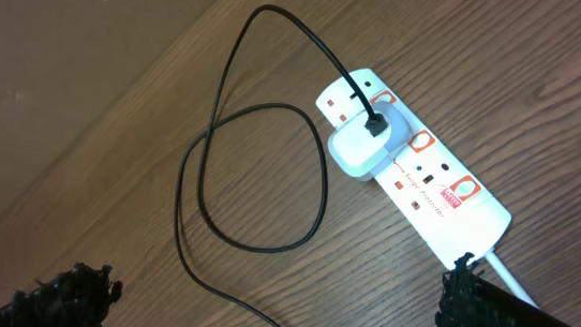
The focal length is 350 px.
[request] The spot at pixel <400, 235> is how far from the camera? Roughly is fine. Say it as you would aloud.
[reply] three hundred thirty-one millimetres
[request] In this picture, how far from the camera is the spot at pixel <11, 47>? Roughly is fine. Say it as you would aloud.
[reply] four hundred twenty-one millimetres
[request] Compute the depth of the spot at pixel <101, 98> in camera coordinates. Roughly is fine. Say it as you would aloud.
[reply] five hundred forty-three millimetres
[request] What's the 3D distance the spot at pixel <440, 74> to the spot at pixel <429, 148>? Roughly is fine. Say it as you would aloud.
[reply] eighty-six millimetres
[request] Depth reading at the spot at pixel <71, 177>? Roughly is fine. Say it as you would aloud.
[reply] five hundred sixty-six millimetres
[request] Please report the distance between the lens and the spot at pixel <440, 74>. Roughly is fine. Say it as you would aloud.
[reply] three hundred forty-seven millimetres
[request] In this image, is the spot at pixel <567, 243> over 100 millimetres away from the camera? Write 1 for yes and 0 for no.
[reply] 1
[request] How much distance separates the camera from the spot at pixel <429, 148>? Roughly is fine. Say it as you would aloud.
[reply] three hundred twelve millimetres
